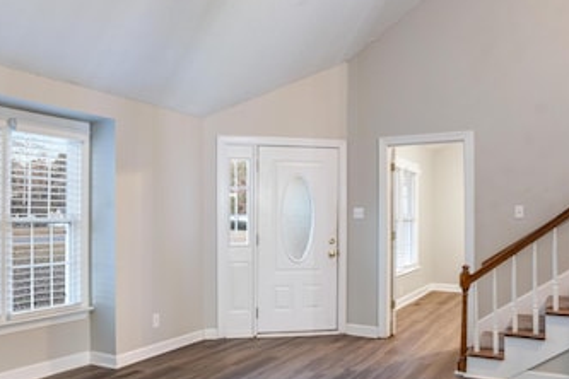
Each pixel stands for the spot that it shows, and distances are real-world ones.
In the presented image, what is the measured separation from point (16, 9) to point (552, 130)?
4.56 m

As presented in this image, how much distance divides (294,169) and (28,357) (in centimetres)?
328

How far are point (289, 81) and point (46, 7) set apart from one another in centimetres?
309

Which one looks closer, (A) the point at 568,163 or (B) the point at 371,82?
(A) the point at 568,163

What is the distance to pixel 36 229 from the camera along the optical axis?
4.32 metres

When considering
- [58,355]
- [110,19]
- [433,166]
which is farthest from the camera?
[433,166]

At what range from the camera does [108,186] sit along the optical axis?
471 cm

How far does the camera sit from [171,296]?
5345mm

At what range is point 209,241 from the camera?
580 centimetres

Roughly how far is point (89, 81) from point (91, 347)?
7.71 feet

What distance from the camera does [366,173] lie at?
6.10 meters

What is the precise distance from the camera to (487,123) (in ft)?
18.0

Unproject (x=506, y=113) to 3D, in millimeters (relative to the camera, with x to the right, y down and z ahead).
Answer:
(2081, -718, 5424)

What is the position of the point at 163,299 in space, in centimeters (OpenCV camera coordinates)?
(-119, 107, 523)

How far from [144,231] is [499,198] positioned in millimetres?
3377

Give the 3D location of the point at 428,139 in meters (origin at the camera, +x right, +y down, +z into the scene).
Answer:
(1.45, -0.52, 5.80)

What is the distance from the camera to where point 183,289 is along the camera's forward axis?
550 cm

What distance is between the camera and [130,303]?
15.9 ft

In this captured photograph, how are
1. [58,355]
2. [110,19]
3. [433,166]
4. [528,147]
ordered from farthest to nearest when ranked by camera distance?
1. [433,166]
2. [528,147]
3. [58,355]
4. [110,19]

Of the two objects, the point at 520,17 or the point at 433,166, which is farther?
the point at 433,166

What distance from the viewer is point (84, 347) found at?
472 cm

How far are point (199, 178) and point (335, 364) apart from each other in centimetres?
231

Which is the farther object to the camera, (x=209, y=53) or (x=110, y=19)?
(x=209, y=53)
